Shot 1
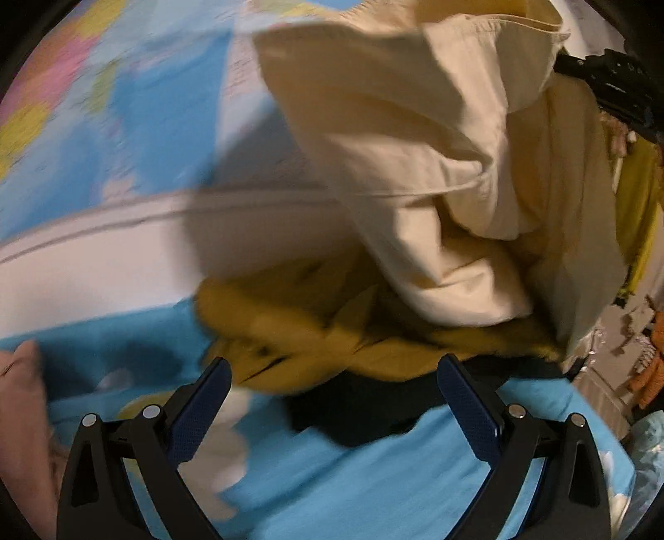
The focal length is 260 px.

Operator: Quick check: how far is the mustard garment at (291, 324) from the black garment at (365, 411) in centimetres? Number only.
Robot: 8.6
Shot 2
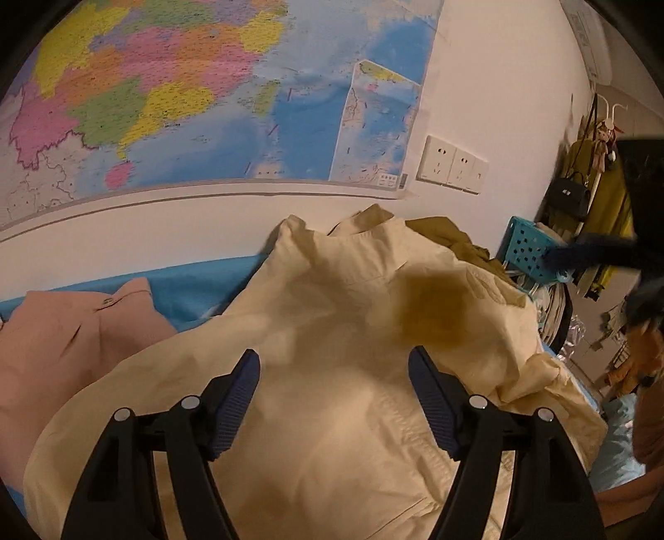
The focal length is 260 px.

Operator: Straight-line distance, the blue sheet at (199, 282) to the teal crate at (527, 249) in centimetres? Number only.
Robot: 96.5
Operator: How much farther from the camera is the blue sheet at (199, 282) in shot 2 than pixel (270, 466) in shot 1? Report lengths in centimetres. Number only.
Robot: 16.6
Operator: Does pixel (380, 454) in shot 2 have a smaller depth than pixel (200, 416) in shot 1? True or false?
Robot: False.
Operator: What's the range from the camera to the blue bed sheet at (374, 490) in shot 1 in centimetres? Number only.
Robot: 14.2
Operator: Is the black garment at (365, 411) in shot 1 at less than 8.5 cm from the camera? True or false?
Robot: False.
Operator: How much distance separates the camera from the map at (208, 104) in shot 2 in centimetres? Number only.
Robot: 21.4
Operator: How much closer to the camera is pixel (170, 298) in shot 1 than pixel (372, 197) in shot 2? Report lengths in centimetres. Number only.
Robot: 18.3
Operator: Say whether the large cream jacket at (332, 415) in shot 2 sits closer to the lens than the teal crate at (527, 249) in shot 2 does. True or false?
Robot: True.
